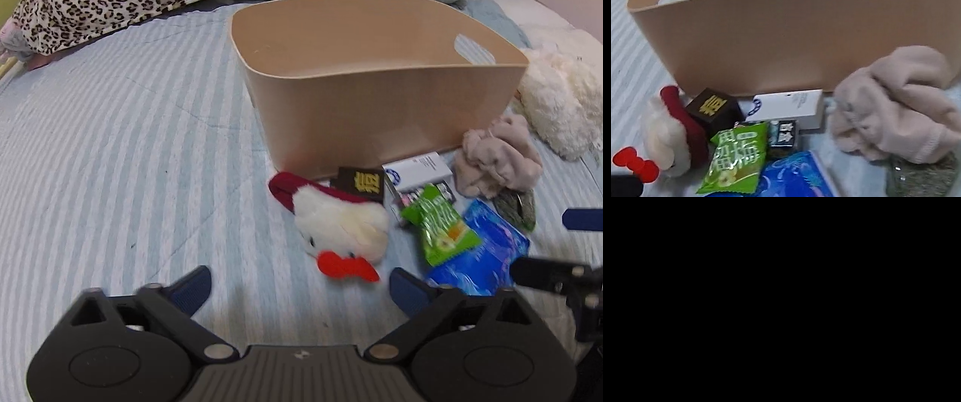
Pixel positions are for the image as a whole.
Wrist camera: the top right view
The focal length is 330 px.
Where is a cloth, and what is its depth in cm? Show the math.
Position in the image: (898, 108)
Edge pixels: (879, 59), (904, 160)
Span in pixels = √((904 − 879)² + (160 − 59)²) = 104 px
Physical span ≈ 6.4 cm
Depth = focal length × physical span ÷ span in pixels = 330 × 6.4 ÷ 104 = 20.3 cm
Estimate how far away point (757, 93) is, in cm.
28.4
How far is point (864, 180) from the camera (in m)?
0.233
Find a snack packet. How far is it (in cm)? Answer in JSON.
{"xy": [735, 160], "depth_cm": 21.5}
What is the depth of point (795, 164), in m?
0.207
